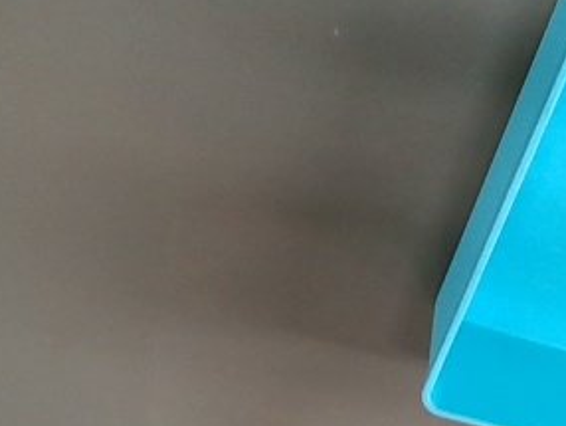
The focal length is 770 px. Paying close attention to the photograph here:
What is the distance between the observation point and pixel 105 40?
0.475m

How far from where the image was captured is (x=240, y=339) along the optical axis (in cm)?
54.7

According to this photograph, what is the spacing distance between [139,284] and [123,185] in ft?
0.240

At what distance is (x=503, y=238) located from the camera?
487 mm

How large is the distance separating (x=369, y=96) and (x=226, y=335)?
7.87 inches

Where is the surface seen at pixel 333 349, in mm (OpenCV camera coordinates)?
(36, 98, 541)

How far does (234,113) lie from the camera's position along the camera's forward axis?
482 mm

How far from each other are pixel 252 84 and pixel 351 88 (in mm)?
59

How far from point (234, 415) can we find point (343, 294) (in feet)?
0.450

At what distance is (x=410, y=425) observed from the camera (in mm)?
558

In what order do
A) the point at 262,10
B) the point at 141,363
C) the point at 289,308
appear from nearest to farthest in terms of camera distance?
the point at 262,10 → the point at 289,308 → the point at 141,363

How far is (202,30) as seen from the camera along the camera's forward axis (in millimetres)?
465

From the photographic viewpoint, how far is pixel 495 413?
43.5cm

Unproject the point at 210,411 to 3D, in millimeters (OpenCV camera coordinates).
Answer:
(-55, 152, 577)

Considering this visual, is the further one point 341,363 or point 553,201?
point 341,363

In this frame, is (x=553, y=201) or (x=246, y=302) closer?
(x=553, y=201)

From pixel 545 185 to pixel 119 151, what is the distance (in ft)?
0.879

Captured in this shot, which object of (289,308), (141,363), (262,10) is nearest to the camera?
(262,10)

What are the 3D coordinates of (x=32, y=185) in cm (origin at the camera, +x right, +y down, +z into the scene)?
(-16.3, -1.6, 52.0)

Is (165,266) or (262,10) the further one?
(165,266)

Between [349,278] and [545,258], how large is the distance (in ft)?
0.425

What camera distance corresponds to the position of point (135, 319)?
0.553 metres

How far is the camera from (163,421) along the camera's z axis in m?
0.588
